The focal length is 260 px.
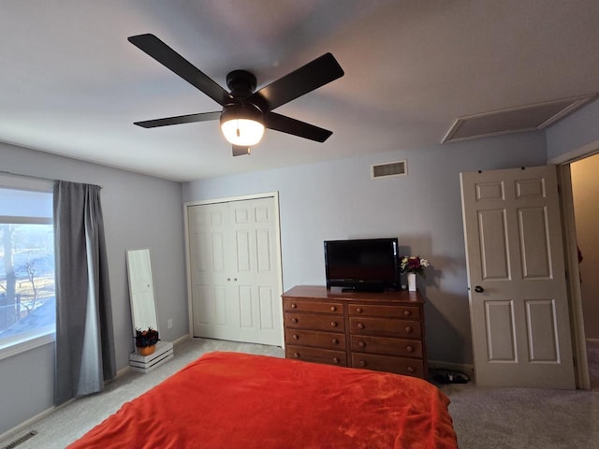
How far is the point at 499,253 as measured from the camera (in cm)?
245

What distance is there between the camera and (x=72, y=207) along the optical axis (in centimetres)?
261

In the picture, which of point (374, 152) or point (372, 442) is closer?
point (372, 442)

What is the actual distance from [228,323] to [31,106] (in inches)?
126

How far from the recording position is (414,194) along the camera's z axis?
2.93 metres

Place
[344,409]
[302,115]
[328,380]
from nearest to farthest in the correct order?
[344,409]
[328,380]
[302,115]

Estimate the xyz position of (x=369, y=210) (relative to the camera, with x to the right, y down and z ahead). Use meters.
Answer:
(0.85, -0.16, 3.10)

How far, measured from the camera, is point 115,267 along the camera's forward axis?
3068 millimetres

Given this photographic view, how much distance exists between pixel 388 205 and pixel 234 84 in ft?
7.29

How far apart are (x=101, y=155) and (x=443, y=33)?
10.1 ft

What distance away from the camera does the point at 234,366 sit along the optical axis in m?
1.76

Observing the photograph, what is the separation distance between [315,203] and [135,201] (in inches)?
93.2

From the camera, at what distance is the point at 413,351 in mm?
2369

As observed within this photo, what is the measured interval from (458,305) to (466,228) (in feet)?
2.82

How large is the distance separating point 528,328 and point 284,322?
2347mm

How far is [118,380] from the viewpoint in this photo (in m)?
2.87

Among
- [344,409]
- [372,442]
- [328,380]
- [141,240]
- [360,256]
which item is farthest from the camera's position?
[141,240]

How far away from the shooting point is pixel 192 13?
101cm

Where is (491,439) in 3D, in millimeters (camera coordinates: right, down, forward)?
(1372, 1532, 1825)

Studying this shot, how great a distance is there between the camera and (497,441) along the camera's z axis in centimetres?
180

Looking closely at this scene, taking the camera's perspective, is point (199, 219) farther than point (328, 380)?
Yes

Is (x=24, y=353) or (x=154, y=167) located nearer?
(x=24, y=353)

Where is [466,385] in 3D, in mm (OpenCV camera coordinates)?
(1608, 1554, 2463)
